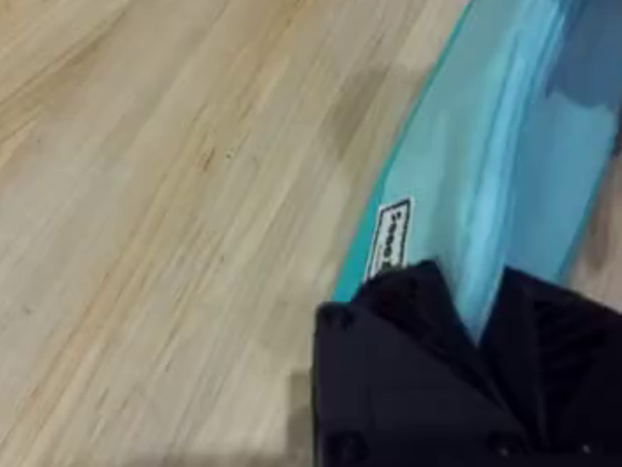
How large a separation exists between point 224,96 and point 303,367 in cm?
13.6

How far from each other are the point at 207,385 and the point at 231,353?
0.051 feet

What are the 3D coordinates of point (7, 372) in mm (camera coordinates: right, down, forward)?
(-120, 55, 253)

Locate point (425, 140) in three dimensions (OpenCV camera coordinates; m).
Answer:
(0.038, -0.031, 0.212)

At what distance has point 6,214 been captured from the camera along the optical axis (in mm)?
281

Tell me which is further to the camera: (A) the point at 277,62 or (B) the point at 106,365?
(A) the point at 277,62

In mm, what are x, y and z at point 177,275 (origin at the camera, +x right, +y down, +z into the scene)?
(-57, 18, 271)

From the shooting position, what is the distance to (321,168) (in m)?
0.294

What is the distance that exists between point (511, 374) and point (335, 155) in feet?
0.535

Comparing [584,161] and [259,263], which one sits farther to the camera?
[259,263]

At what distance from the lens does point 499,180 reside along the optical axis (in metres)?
0.186

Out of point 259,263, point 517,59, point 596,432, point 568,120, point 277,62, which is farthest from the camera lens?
point 277,62

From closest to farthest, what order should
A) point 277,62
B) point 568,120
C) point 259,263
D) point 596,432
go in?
point 596,432 < point 568,120 < point 259,263 < point 277,62

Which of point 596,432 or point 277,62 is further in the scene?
point 277,62

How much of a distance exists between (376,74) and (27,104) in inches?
6.62

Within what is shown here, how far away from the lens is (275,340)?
0.261 metres

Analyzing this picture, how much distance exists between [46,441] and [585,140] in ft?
0.765

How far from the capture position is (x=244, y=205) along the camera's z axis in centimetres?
28.5

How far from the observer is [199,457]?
24.3cm

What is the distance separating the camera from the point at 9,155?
29.2 cm

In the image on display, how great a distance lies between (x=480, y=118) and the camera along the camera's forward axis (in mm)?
191

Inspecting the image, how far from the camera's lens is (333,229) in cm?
28.2

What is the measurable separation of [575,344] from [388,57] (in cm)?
20.3
